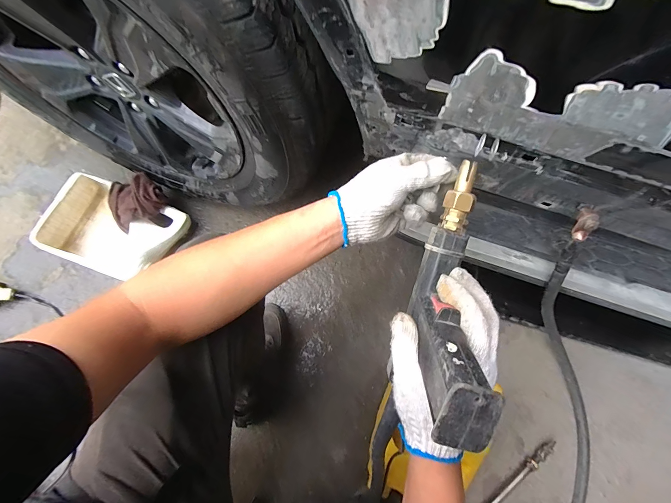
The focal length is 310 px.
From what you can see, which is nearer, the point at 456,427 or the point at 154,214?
the point at 456,427

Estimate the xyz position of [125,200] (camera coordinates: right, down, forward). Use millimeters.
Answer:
(-496, -120, 730)

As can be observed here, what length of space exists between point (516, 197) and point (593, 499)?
2.342 ft

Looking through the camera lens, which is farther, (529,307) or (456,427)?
(529,307)

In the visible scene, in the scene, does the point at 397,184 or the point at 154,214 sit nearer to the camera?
the point at 397,184

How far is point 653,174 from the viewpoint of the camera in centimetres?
31.1

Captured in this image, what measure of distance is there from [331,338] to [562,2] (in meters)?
0.688

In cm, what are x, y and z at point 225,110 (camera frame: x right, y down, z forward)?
(-15.8, -20.2, 44.5)

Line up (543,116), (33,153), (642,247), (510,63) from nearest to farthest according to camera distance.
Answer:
1. (510,63)
2. (543,116)
3. (642,247)
4. (33,153)

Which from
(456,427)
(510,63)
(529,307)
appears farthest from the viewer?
(529,307)

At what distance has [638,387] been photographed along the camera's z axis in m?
0.733

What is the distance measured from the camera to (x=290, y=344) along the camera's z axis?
0.745 m

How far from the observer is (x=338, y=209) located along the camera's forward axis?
0.314 m

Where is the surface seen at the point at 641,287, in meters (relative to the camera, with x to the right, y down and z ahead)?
(0.530, 0.062, 0.537)

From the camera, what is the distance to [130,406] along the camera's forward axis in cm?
32.6

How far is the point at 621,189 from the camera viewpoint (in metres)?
0.359

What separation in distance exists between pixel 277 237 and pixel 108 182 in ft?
2.401

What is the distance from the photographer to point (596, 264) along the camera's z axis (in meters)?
0.546

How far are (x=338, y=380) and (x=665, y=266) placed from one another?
0.661 meters

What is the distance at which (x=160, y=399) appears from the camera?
0.329 meters

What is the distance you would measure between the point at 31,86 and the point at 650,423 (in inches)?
59.55

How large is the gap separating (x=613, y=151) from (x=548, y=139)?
0.055 m

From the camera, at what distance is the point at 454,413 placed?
0.184 m
